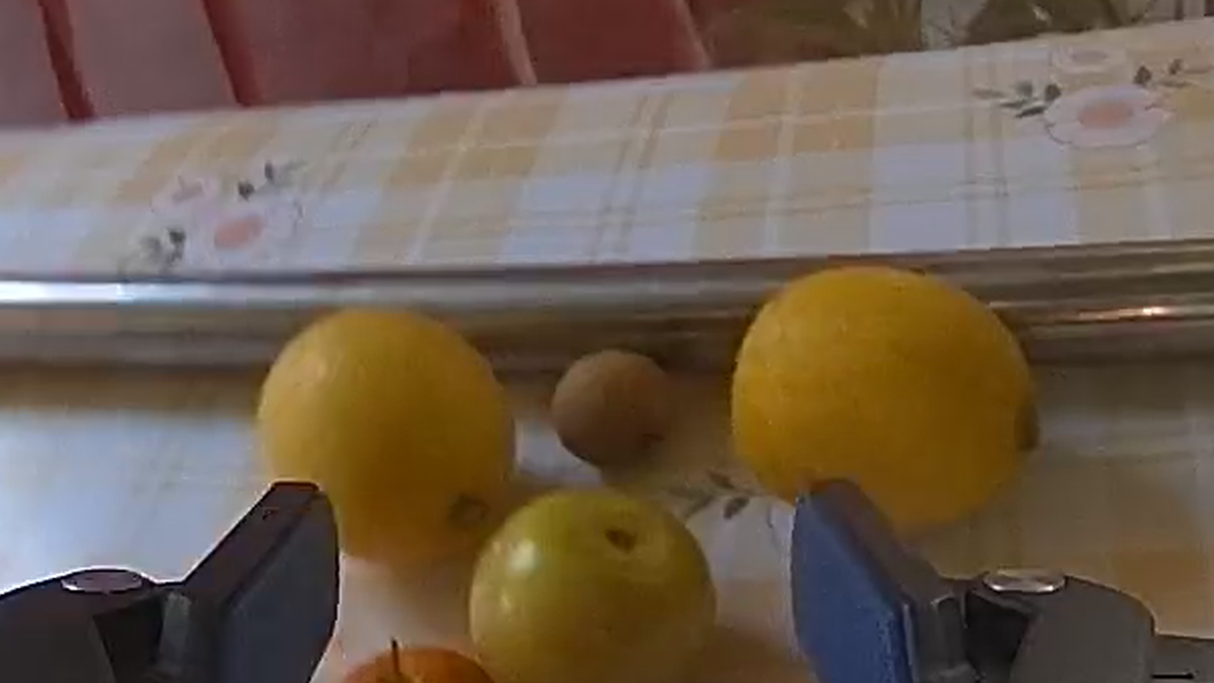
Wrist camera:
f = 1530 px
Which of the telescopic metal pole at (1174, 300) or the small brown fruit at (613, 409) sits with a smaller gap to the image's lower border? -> the small brown fruit
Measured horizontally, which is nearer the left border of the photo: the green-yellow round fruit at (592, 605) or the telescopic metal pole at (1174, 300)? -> the green-yellow round fruit
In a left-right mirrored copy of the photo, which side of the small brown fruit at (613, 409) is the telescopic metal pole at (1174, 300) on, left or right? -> left
